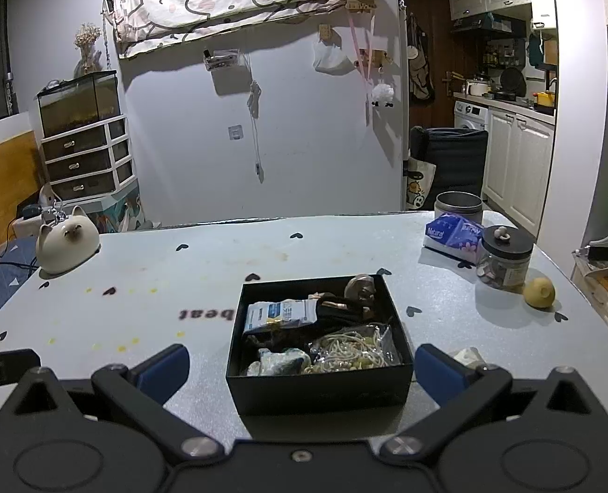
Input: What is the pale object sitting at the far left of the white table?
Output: It is a cream-coloured, rounded object shaped like an animal's head with pointed ears.
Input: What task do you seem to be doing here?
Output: I seem to be putting items into or taking them out of the open black box on the table, though the photo alone doesn't show which.
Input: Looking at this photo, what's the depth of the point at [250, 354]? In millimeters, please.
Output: 400
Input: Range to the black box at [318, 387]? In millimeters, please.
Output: 337
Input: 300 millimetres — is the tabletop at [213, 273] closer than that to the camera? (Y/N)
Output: N.
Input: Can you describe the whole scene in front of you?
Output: I see a white table decorated with small dark hearts, with an open black box of assorted items in the middle and a few containers and a purple package on the right. Behind it are a pale wall, a set of drawers on the left and a kitchen area on the right. My gripper is at the bottom of the view.
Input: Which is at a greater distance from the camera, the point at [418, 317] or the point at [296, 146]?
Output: point at [296, 146]
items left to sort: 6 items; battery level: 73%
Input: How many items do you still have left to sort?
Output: 6 items
